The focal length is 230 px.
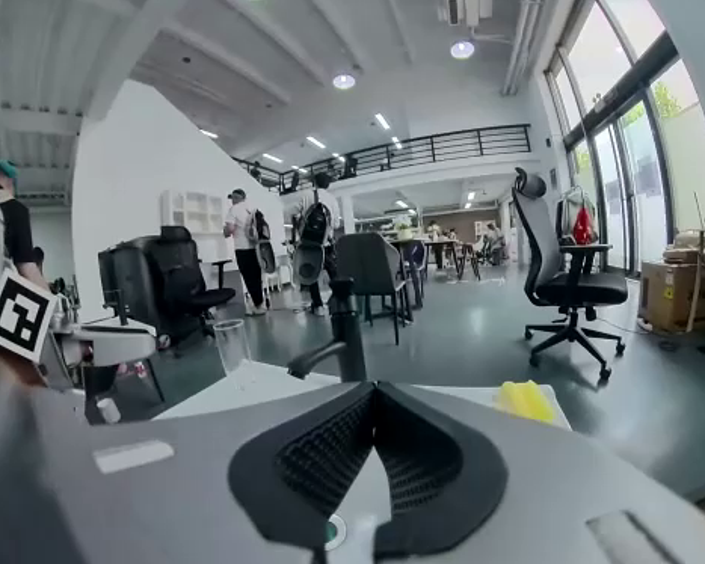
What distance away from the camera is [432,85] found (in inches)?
180.18

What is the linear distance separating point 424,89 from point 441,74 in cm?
61.5

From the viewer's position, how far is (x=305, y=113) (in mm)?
6246

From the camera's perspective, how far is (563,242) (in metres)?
3.155

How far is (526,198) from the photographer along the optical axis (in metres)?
1.070

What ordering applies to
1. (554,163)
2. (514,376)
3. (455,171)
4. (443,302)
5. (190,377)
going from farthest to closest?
1. (455,171)
2. (554,163)
3. (443,302)
4. (190,377)
5. (514,376)

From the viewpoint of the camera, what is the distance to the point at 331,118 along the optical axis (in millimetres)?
6097

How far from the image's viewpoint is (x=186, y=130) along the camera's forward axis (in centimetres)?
294.6

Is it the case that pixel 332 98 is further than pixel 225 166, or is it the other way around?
pixel 332 98

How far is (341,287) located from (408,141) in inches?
251.10

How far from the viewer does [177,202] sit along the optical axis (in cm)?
288.8

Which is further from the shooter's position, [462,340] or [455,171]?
[455,171]

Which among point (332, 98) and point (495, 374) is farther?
point (332, 98)

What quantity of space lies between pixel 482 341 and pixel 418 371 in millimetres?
564

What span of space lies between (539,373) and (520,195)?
3.268 ft

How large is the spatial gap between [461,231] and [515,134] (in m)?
2.945

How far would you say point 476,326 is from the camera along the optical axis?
5.510 ft

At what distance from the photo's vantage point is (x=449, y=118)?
15.517 ft

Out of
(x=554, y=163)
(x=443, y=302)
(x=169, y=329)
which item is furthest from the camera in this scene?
(x=554, y=163)

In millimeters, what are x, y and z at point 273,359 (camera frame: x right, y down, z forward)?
(-567, 558, 1577)

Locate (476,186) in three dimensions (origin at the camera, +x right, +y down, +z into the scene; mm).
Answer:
(3228, -2526, 5168)

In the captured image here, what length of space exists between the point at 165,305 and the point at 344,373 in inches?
89.60

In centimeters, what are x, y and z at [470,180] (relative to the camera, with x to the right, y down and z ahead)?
(304.0, -266.3, 513.3)
